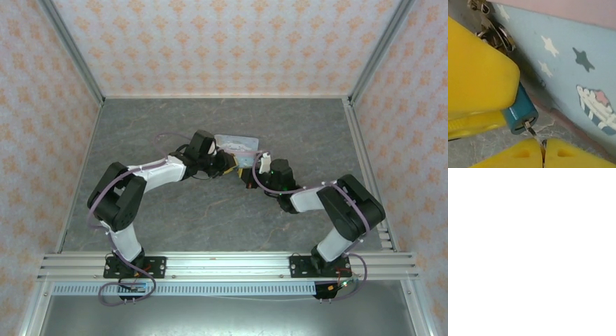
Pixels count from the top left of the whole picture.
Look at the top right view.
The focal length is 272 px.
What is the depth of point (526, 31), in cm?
8.2
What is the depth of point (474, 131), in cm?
11.4
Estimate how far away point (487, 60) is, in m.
0.086
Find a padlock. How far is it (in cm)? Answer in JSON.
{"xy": [520, 114], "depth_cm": 9.1}
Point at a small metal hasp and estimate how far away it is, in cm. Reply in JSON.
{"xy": [478, 5], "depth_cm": 9.6}
